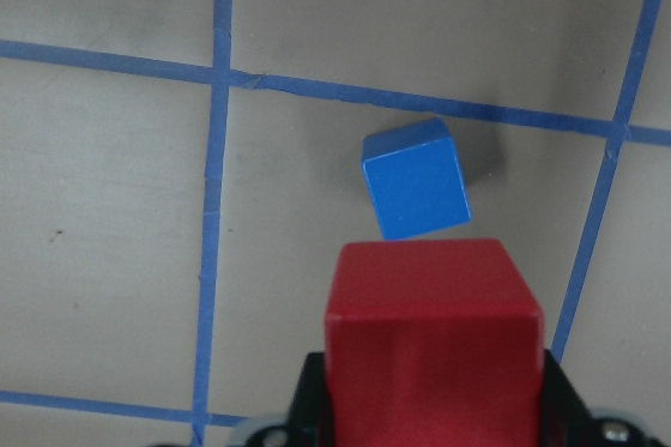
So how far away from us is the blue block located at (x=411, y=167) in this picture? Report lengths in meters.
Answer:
0.287 m
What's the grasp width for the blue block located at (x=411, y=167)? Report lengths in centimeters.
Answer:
4.8 cm
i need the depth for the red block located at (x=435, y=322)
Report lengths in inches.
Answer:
4.9 in
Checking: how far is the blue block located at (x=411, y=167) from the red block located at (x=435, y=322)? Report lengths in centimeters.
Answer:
16.9 cm
